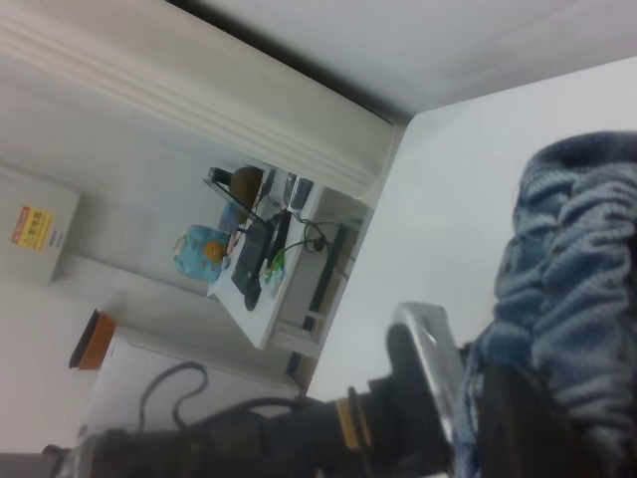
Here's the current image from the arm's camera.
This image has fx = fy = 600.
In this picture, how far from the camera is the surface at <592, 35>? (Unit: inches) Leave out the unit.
21.8
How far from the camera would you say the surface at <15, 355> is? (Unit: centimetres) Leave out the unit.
263.2
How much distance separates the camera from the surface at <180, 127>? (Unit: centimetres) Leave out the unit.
85.6
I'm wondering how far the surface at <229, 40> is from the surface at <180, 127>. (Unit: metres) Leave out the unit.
0.138
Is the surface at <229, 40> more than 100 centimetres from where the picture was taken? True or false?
false
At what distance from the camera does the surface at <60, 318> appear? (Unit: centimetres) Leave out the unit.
263.4
